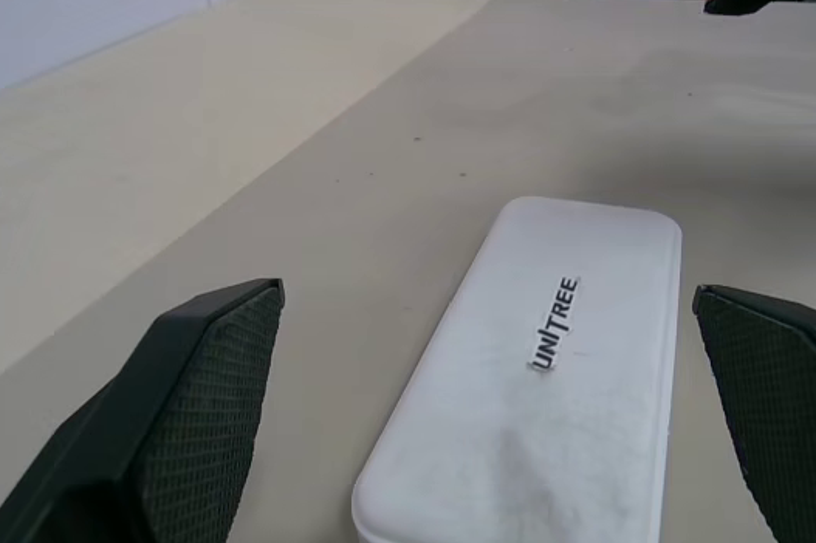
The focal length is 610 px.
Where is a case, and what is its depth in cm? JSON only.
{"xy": [544, 401], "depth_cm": 18.8}
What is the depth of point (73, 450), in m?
0.058
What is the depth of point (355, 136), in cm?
42.9
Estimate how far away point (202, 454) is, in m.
0.069
